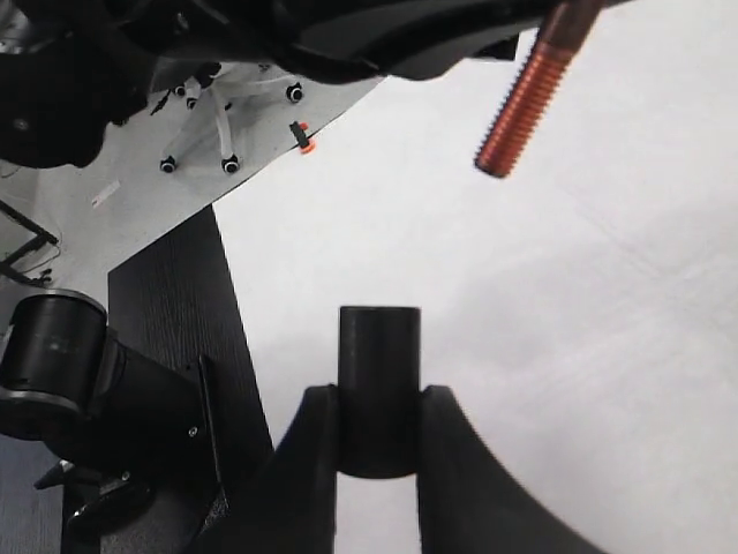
Tell me if the point at (511, 62) is beyond 24cm from the camera. yes
Is the separation between the point at (554, 60) and the camera under 8cm? no
Quick one: depth of the point at (668, 346)? Report lengths in centimetres. Answer in a sentence. The point at (668, 346) sits 35.8cm from the camera.
what is distance between the point at (554, 60) and the point at (104, 199)
Report lengths in centimetres. Answer in a sentence. From the point at (554, 60) to the point at (104, 199) it is 278.8cm.
